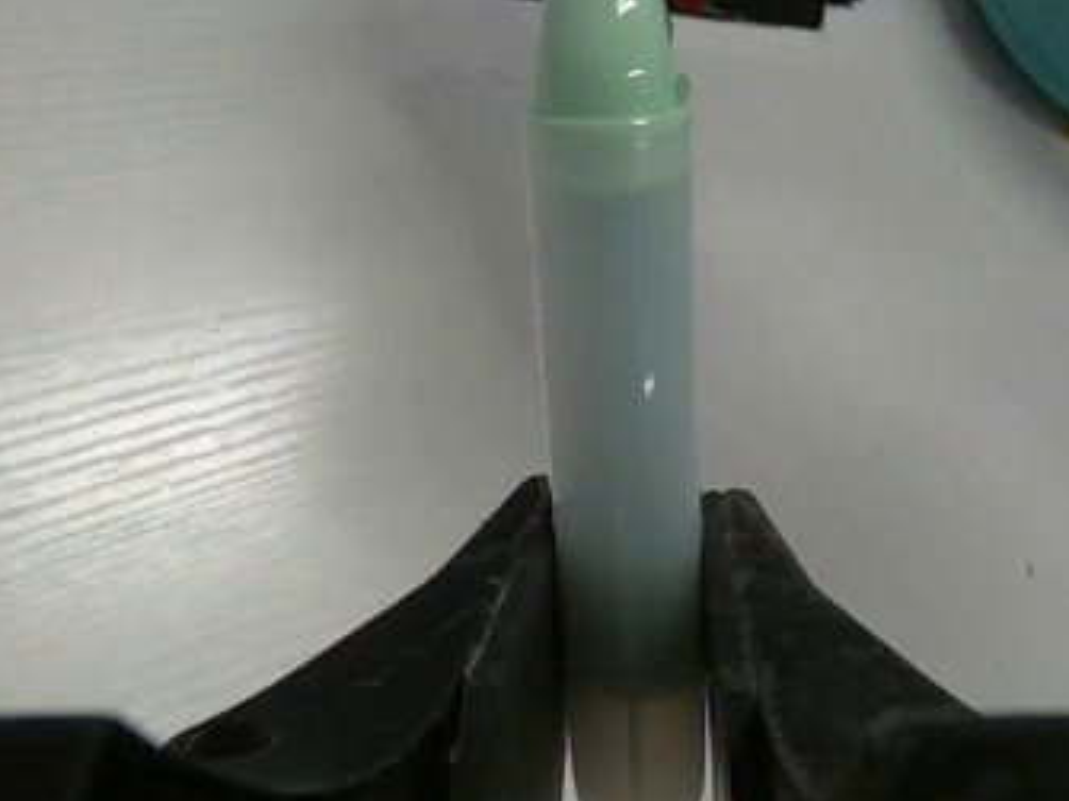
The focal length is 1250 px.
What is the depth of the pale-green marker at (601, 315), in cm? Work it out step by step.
Actual size ~ 1.3 cm
Opposite edges: (541, 318), (691, 313)
Size in pixels = sqrt((691 - 541)**2 + (318 - 313)**2) = 150 px
Distance from the camera = focal length * actual size / size in pixels = 1250 * 1.3 / 150 = 10.8 cm
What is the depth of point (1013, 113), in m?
0.49
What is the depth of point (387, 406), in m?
0.31
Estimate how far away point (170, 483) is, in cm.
28.0
